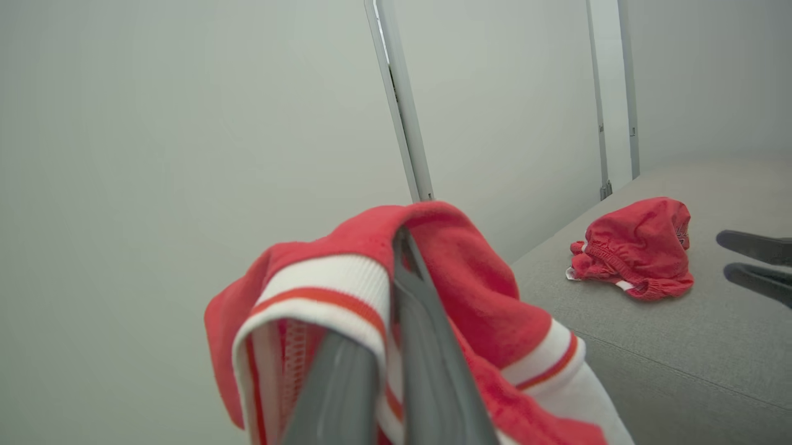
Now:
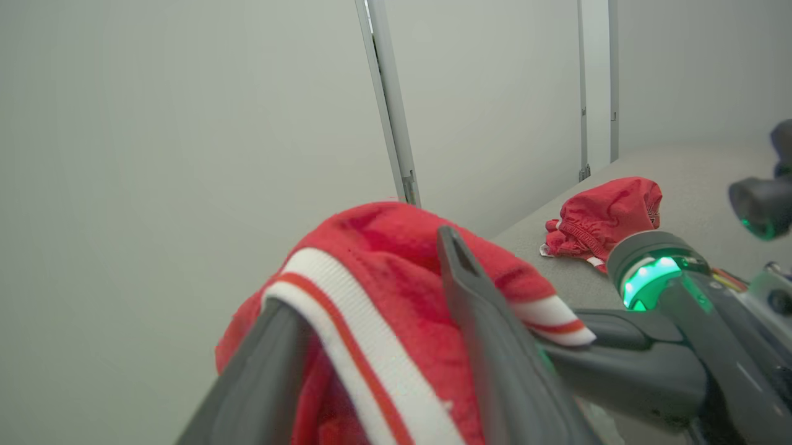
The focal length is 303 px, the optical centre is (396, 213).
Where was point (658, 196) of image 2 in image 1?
[686, 217]
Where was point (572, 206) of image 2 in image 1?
[598, 228]
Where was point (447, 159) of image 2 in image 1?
[464, 181]
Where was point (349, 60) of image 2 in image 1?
[368, 90]
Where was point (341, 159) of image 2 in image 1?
[361, 184]
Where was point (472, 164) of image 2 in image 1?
[490, 184]
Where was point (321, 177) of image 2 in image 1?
[342, 203]
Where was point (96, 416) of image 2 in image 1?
out of view
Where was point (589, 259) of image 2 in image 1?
[618, 283]
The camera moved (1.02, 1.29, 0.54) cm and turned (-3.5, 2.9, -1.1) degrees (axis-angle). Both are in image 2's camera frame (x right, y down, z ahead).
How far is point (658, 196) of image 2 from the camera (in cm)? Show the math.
Same point in image 1: (686, 217)
Lens distortion: too large to triangulate
Depth by eye ~ 44.8 cm
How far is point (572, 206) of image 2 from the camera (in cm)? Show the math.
Same point in image 1: (598, 228)
Lens distortion: small
With the camera's turn undone = (598, 228) rotated by (3.5, -2.9, 1.1) degrees = (576, 213)
Disparity in y = 213 - 206 = 7 px, too small to triangulate
Depth by eye ~ 49.4 cm
